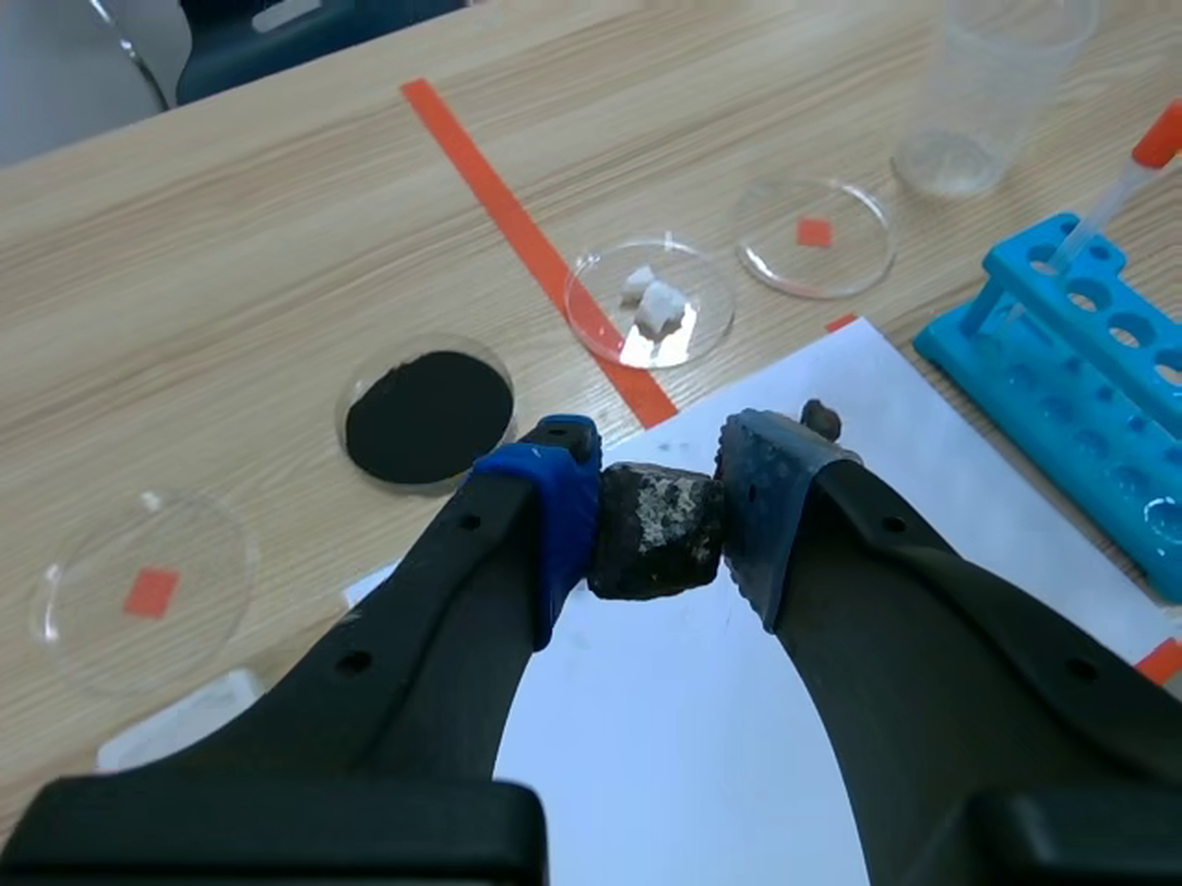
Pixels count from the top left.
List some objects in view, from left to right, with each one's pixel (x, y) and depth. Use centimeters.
clear petri dish: [152, 587]; 32.6 cm
white plastic object: [222, 700]; 28.9 cm
black powder: [425, 421]; 36.3 cm
clear petri dish: [597, 311]; 39.8 cm
white plastic object: [634, 287]; 39.2 cm
small dark rock: [660, 528]; 13.5 cm
white plastic object: [662, 307]; 38.3 cm
white paper sheet: [675, 741]; 28.9 cm
clear petri dish: [811, 239]; 42.1 cm
small dark rock: [826, 423]; 33.8 cm
clear plastic cup: [996, 65]; 36.3 cm
blue test tube rack: [1081, 371]; 34.9 cm

